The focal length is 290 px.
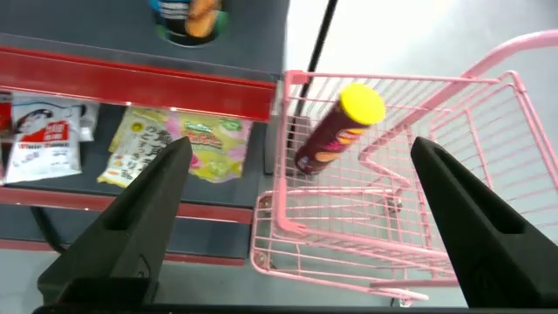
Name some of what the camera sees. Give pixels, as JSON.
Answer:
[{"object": "pink wire cart", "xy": [401, 80]}]

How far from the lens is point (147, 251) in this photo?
3.28 inches

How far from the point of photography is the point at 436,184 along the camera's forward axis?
10.3 cm

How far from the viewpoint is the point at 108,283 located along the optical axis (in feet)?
0.20

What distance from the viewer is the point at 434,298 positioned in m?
1.09

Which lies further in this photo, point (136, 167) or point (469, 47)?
point (469, 47)

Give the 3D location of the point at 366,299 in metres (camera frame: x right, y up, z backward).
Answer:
(0.326, -0.515, -1.057)

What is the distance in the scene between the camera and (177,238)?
3.149 feet

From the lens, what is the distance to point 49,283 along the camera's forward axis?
0.06 metres

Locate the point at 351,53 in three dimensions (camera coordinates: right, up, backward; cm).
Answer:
(42.7, 60.9, -165.2)

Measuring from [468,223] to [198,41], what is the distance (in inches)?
9.36

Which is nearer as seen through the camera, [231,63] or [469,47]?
[231,63]

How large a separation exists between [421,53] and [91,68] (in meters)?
1.92

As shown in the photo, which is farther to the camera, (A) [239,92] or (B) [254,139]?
(B) [254,139]

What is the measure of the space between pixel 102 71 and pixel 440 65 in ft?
6.37

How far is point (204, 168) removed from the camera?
1.968 feet

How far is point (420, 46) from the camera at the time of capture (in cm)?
177.5

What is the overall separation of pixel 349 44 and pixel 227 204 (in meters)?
1.40
